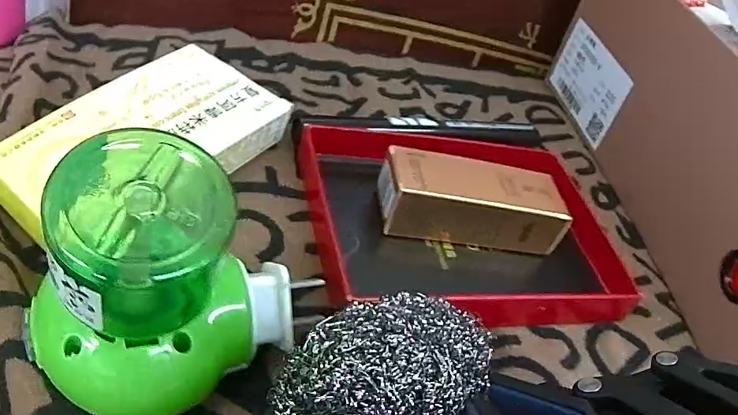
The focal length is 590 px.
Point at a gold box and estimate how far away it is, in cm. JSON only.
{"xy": [471, 210], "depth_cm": 24.3}
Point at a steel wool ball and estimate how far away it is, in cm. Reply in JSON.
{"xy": [384, 379], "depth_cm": 13.5}
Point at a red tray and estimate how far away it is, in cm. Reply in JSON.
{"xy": [621, 289], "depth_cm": 25.7}
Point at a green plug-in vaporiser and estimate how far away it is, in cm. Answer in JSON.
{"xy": [136, 281], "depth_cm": 11.6}
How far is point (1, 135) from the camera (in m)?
0.211
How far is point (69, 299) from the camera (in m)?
0.125
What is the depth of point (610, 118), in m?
0.337
